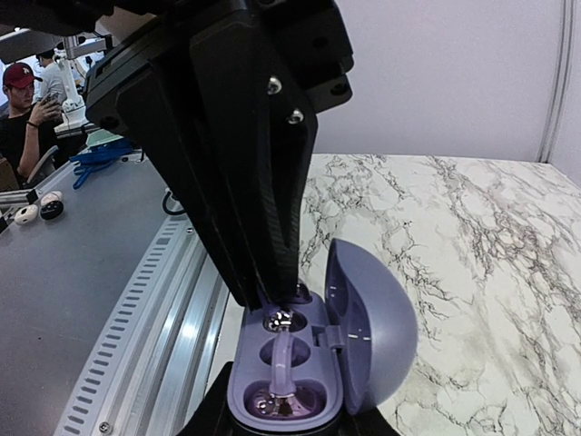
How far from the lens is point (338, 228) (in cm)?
40.7

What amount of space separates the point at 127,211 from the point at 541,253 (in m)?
0.633

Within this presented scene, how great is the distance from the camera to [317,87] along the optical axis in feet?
0.386

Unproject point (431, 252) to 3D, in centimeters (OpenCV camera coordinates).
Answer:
(18.2, 4.5, 35.2)

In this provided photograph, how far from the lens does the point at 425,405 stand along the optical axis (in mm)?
198

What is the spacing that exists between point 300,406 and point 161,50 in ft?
0.340

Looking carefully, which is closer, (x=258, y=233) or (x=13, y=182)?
(x=258, y=233)

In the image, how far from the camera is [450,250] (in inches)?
13.93

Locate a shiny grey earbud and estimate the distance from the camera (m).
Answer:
[279, 320], 0.086 m

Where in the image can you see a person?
[18,100]

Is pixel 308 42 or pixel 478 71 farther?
pixel 478 71

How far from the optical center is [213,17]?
0.075 metres

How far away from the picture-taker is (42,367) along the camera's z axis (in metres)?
0.227

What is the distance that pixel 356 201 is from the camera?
0.465 metres

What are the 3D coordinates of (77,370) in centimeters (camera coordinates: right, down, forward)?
(-19.8, 14.9, 23.2)

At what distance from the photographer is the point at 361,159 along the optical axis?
0.596 meters

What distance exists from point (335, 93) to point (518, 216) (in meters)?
0.455

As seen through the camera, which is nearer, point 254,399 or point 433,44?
point 254,399

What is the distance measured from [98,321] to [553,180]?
2.775ft
